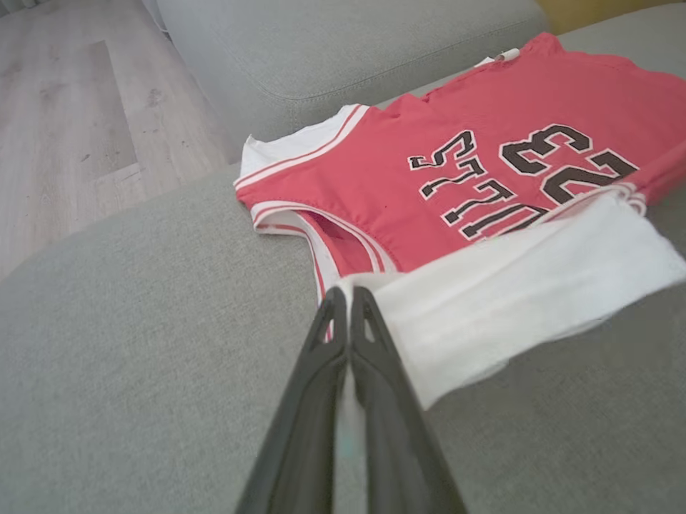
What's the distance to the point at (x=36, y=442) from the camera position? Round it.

The estimated depth of the point at (x=36, y=442) from the camera is 0.21 m.

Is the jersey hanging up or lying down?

The jersey is lying down on the sofa.

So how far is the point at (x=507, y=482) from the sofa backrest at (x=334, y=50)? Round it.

Between the point at (x=507, y=482) and the sofa backrest at (x=334, y=50), the distance is 0.56 m.

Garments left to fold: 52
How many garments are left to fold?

52 garments

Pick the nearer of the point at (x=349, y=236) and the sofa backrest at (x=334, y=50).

Of the point at (x=349, y=236) and the sofa backrest at (x=334, y=50), the lower depth value goes to the point at (x=349, y=236).

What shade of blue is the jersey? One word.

Red

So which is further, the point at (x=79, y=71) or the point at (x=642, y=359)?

Between the point at (x=642, y=359) and the point at (x=79, y=71), the one that lies farther from the camera is the point at (x=79, y=71).

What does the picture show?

A gripper holds white fabric beside a red sports jersey with the number 23, lying on a grey sofa.

